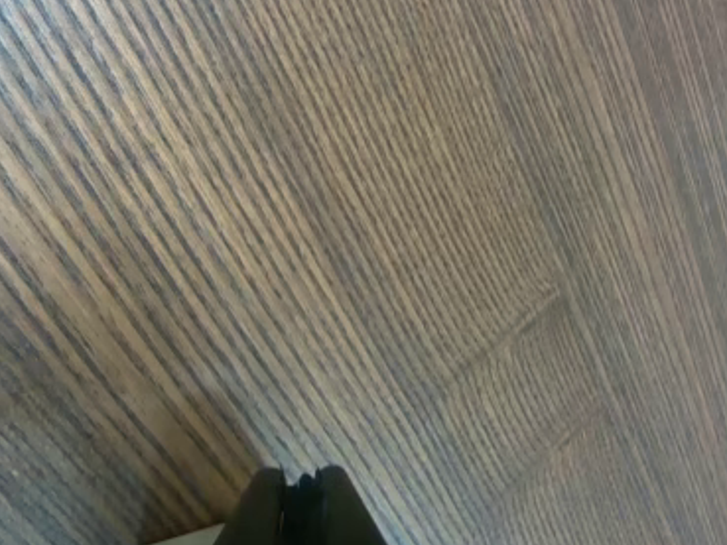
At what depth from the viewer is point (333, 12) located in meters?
0.117

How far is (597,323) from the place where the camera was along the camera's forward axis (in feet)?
0.554

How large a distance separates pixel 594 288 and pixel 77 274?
0.123m

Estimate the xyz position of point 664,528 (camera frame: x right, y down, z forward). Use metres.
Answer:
(0.090, 0.077, 0.199)

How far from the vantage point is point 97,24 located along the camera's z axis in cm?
9.5

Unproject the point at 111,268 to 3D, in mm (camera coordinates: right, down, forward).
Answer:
(-41, -1, 101)

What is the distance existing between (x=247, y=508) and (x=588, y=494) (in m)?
0.128

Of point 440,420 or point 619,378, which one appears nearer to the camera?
point 440,420

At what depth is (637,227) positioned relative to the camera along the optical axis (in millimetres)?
171

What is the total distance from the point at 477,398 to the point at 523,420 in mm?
17

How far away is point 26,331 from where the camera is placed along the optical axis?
0.095 meters

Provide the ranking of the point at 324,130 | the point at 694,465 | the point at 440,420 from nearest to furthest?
the point at 324,130, the point at 440,420, the point at 694,465

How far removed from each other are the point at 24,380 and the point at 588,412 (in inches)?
5.37

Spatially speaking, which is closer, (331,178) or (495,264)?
(331,178)

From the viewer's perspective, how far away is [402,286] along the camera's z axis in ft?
0.438

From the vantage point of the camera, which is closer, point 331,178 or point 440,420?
point 331,178

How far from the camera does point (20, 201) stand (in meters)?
0.092

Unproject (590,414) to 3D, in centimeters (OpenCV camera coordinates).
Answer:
(5.9, 3.7, 17.2)

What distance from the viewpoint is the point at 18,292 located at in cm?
9.4

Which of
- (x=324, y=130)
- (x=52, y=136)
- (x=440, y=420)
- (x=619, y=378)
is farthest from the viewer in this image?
(x=619, y=378)

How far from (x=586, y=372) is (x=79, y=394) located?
124 mm

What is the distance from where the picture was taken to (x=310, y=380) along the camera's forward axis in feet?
0.408

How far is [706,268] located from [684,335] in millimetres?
20
